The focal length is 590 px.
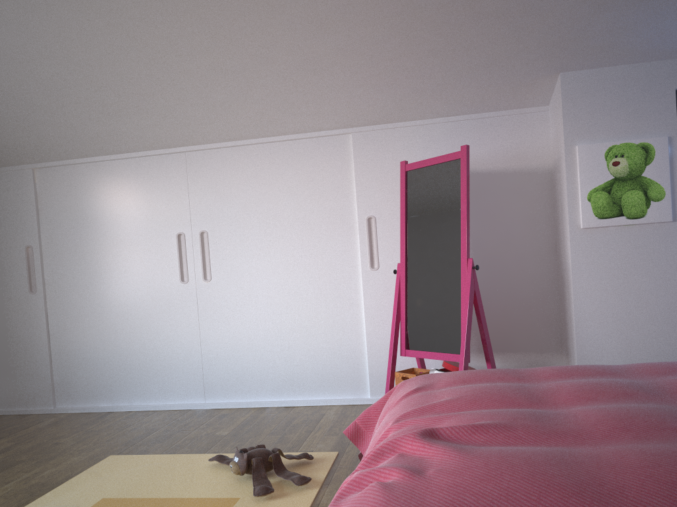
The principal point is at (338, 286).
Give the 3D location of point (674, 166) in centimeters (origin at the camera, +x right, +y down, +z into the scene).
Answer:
(175, -62, 305)

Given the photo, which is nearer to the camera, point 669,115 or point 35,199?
point 669,115

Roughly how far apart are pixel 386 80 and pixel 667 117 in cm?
147

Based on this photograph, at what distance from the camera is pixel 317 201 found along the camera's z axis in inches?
149

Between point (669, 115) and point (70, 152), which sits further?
point (70, 152)

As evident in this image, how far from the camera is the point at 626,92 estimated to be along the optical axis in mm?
3073

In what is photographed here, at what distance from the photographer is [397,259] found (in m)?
3.68

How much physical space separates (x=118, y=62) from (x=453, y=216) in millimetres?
1870

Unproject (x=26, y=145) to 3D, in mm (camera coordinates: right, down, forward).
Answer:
(-2021, -908, 3787)

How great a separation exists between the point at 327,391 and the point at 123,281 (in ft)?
5.24

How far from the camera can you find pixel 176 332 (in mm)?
3985

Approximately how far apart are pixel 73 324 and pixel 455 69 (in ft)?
9.94

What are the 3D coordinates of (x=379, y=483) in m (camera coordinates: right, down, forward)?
(0.09, 0.42, 1.24)

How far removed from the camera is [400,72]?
3.07 meters

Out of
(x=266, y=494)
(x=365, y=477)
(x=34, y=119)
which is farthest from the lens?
(x=34, y=119)

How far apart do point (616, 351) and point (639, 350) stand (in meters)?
0.12

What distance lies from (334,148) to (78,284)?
2023mm

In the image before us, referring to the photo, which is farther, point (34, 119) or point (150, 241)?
point (150, 241)

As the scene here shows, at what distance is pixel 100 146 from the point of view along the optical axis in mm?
3842

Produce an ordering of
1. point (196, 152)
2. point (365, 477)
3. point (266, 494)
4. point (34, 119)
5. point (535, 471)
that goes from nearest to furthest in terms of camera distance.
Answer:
point (535, 471) → point (365, 477) → point (266, 494) → point (34, 119) → point (196, 152)

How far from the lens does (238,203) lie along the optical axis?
12.7ft

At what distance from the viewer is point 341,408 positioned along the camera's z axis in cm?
370

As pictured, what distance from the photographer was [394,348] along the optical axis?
11.1 feet
